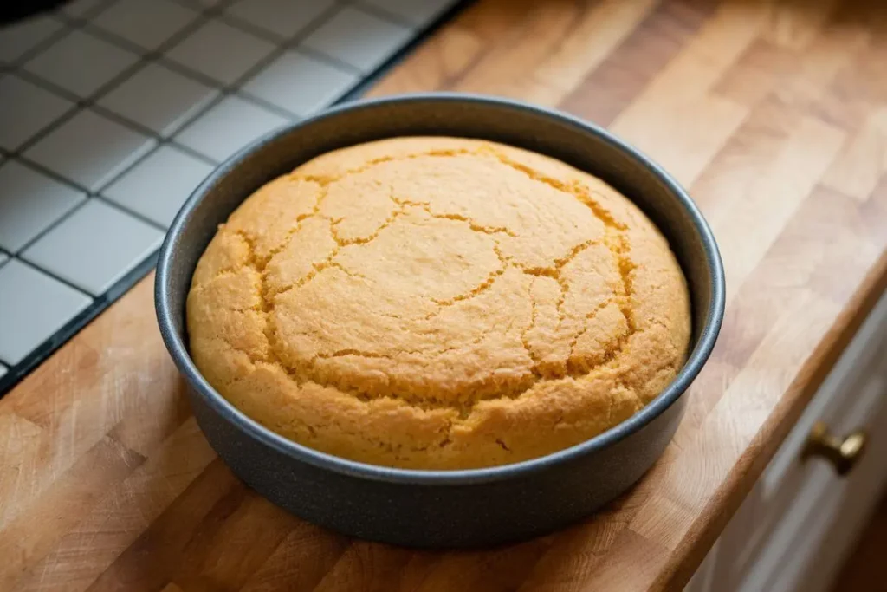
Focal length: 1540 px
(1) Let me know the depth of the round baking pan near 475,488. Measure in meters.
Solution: Approx. 0.568 meters
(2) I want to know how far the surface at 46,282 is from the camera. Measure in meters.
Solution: Approx. 0.728 meters
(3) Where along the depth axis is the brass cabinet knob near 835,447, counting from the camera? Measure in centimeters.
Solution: Approx. 77.7 centimeters
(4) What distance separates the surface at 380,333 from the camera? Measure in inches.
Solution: Approx. 23.7 inches
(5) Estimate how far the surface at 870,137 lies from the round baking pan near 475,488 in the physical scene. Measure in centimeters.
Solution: Approx. 34.6 centimeters
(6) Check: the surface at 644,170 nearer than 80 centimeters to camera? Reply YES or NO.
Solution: YES
